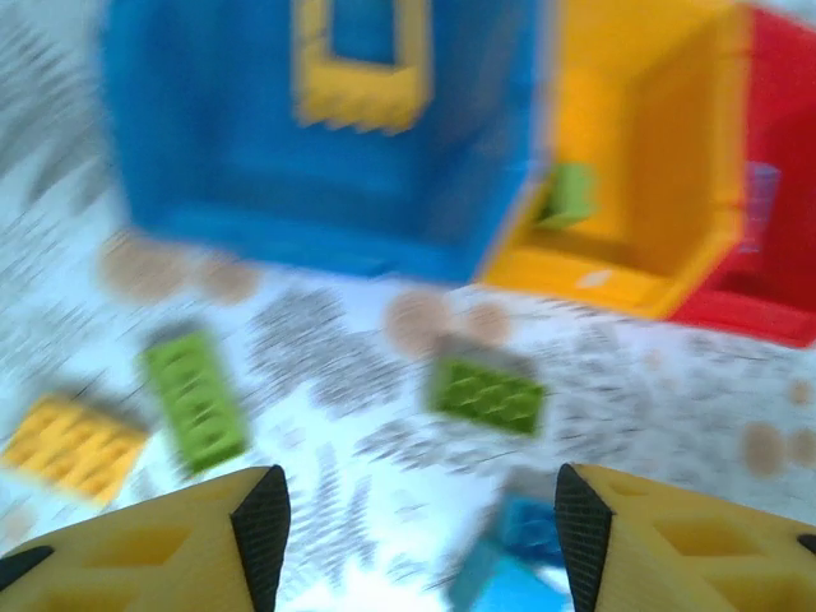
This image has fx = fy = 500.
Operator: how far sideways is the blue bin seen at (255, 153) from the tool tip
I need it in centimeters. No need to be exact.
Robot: 9 cm left.
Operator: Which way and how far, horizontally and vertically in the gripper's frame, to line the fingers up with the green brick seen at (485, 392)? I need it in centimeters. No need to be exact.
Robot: It's 4 cm right and 9 cm down.
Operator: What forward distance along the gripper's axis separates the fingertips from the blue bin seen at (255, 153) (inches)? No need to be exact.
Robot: That'd be 8 in.
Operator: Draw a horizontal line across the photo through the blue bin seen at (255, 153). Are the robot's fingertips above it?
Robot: No.
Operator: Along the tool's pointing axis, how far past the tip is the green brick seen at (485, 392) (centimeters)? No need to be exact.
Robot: It's 15 cm.
